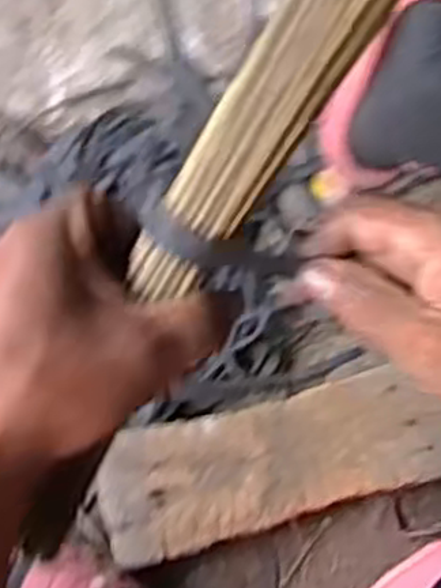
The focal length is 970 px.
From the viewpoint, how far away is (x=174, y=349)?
15.29 inches

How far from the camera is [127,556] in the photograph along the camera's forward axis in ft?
2.525

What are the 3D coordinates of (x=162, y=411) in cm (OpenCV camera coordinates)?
(-4.8, 10.0, 81.8)

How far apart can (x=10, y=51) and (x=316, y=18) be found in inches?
21.92

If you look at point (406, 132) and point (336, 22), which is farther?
point (406, 132)

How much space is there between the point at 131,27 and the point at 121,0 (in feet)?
0.080

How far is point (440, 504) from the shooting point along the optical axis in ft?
2.691

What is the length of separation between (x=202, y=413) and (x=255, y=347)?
0.244 feet

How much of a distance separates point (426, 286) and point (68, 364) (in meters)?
0.147

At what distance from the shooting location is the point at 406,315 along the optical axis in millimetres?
391

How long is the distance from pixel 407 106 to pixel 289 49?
1.467 ft

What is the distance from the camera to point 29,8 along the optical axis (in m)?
0.888

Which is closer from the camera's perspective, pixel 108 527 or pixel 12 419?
pixel 12 419

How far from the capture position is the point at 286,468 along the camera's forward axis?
2.593 feet

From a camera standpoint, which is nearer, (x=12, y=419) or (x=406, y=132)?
(x=12, y=419)

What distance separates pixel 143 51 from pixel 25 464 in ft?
1.919

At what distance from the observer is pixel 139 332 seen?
381 millimetres

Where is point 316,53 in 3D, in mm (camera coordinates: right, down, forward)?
(38, -92, 386)

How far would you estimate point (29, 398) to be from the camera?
0.358m

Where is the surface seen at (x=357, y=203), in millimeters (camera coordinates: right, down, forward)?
(57, -37, 405)

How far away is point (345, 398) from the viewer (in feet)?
2.647
